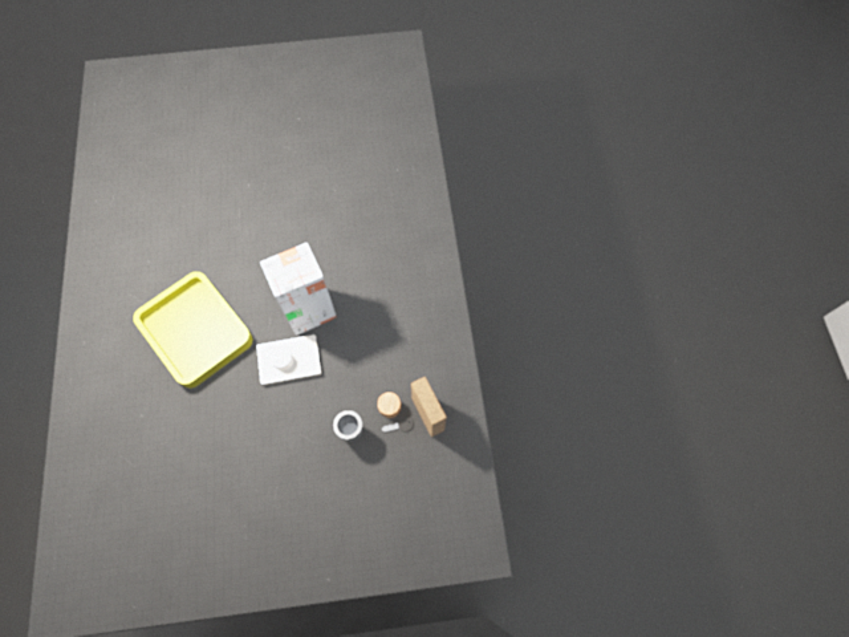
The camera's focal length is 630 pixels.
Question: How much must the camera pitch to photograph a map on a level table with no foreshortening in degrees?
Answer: 22

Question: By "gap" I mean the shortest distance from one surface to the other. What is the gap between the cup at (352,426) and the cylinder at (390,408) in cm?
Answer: 3.8

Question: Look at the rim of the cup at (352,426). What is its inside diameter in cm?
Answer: 3.7

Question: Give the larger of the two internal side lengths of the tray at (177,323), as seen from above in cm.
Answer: 16.0

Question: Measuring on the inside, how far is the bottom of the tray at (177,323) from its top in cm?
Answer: 2.0

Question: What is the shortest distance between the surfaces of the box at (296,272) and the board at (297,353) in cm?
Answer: 1.1

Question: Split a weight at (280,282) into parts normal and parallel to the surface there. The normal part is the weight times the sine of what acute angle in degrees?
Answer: 90

